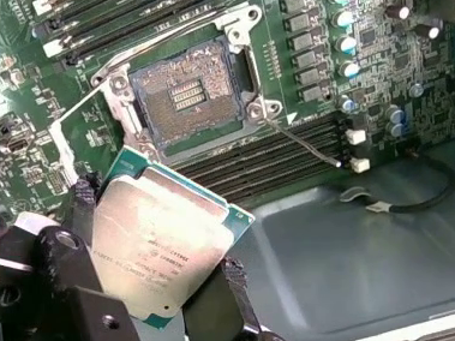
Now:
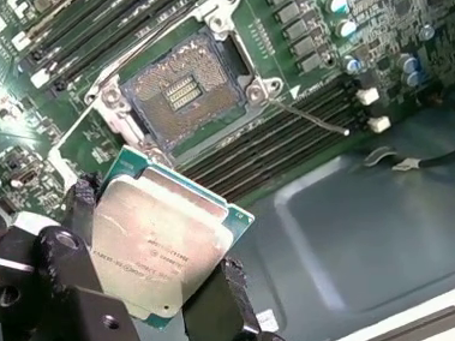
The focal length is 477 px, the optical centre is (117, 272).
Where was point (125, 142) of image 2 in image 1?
[123, 132]
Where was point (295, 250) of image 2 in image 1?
[266, 267]
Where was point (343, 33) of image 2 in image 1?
[346, 73]
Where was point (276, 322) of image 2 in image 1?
hidden
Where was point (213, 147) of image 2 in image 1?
[204, 153]
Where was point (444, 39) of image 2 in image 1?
[430, 99]
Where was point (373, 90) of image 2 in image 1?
[362, 132]
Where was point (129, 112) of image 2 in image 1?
[132, 102]
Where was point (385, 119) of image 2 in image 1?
[366, 161]
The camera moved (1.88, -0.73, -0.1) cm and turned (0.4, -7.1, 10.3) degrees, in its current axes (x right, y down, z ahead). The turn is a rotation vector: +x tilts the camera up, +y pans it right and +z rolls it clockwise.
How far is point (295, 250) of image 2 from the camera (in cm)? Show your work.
In image 1: (266, 267)
Lens distortion: small
Without the rotation = (266, 267) rotated by (-0.4, 7.1, -10.3) degrees = (330, 237)
Shift in x = 330 - 295 = 35 px
Pixels from centre = 330 - 117 = 213 px
Depth = (focal length * move right - pixels from centre * move ahead) / shift = (477 * 1.88 - 213 * (-0.1)) / 35 = (896.76 - (-21.3)) / 35 = 918.06 / 35 = 26.2 cm
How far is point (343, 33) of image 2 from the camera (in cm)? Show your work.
In image 1: (346, 73)
Lens distortion: small
Without the rotation = (346, 73) rotated by (-0.4, 7.1, -10.3) degrees = (380, 18)
Shift in x = 380 - 343 = 37 px
Pixels from centre = 380 - 117 = 263 px
Depth = (focal length * move right - pixels from centre * move ahead) / shift = (477 * 1.88 - 263 * (-0.1)) / 37 = (896.76 - (-26.3)) / 37 = 923.06 / 37 = 24.9 cm
